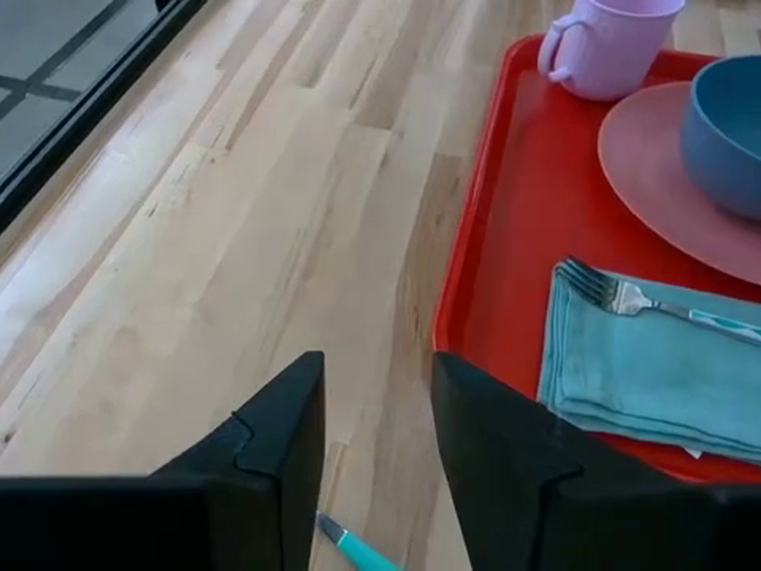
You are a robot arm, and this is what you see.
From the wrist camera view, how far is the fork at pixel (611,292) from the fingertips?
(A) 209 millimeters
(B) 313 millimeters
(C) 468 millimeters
B
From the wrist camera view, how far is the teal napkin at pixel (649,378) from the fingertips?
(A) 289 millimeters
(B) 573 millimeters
A
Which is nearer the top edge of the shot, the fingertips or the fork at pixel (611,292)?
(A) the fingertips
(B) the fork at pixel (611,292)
B
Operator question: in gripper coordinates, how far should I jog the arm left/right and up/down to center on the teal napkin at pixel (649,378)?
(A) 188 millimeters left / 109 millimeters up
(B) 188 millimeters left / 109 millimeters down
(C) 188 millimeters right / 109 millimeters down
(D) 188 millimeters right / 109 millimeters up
C
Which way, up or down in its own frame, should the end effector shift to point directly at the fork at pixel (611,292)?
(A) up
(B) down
B
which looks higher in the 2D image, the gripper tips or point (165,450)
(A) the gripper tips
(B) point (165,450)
A
